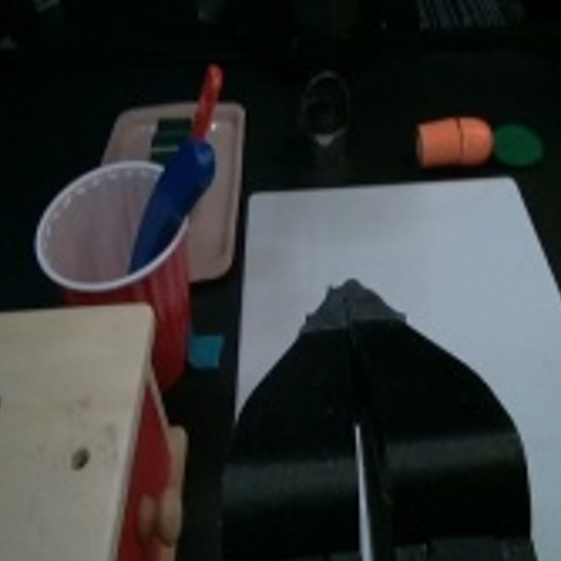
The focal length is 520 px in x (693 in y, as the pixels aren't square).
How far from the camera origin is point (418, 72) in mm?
622

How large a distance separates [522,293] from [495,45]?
0.34 meters

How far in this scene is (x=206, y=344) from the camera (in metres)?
0.42

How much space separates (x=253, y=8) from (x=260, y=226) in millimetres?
343

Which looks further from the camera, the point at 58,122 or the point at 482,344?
the point at 58,122

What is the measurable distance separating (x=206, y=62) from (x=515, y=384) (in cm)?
47.9

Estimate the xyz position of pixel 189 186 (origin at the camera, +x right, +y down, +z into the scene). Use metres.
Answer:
(-0.053, -0.042, 0.310)

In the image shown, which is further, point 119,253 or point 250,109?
point 250,109

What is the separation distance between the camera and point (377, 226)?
47.6 centimetres

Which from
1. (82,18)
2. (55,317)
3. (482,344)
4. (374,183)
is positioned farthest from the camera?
(82,18)

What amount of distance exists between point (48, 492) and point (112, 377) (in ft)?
0.16

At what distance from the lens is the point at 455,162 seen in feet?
1.67

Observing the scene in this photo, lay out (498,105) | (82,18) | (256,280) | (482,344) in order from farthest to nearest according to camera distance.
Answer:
(82,18) > (498,105) > (256,280) > (482,344)

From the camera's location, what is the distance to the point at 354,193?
503 mm

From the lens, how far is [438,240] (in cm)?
46.1

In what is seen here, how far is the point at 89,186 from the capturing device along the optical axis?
372 mm

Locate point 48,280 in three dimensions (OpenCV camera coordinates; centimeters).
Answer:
(-20.3, -0.1, 47.8)

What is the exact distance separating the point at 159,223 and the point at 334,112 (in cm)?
27.6

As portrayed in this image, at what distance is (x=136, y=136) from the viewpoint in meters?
0.58

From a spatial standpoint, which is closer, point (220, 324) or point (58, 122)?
point (220, 324)

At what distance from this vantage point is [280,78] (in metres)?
0.63

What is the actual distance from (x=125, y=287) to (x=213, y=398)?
0.354 feet

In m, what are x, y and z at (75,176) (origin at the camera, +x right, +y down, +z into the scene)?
(-0.212, -0.082, 0.558)
